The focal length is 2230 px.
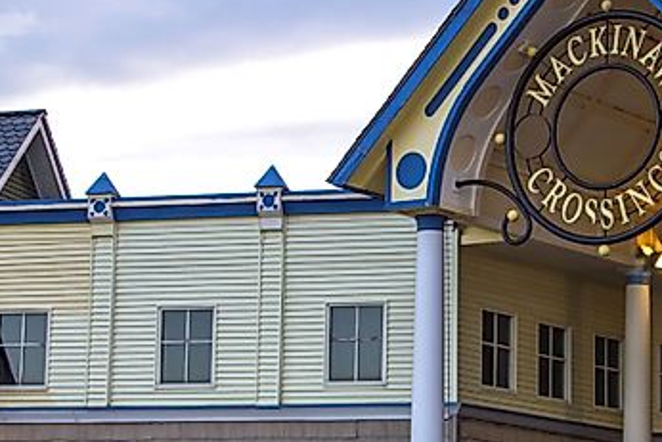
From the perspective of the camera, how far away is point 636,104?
110ft

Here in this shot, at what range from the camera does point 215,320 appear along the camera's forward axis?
35265 millimetres

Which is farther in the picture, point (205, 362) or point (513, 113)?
point (205, 362)

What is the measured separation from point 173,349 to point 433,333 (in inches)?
228

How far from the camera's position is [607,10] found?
29.6 metres

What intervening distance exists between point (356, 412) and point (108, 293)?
15.6ft

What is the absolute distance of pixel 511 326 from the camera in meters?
34.3

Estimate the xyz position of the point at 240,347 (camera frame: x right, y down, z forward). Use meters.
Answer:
(-1.42, 1.98, 34.99)

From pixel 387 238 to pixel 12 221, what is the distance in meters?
6.40

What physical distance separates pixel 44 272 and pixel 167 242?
7.02 ft

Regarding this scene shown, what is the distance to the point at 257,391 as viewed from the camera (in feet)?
114

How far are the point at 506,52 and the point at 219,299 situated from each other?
715 cm

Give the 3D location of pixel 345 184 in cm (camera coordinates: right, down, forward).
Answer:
(21, -52, 3186)

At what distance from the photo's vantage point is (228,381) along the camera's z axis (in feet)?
115

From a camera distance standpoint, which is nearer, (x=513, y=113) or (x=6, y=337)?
(x=513, y=113)

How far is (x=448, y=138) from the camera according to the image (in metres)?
31.1

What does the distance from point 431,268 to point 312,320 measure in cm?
384

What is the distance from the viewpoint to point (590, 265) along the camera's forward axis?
34.8m

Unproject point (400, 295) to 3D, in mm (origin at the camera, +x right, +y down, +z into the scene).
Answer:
(1072, 1145, 34185)

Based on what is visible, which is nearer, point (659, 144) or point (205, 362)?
point (659, 144)

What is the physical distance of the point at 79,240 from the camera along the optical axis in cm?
3614
